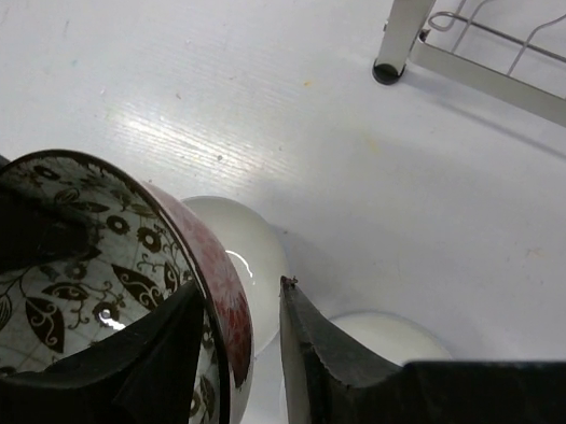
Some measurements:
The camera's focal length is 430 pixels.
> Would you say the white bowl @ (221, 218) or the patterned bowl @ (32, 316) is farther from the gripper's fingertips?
The white bowl
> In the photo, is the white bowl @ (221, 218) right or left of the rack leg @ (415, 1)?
Left
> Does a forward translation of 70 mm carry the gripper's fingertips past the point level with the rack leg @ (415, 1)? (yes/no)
No
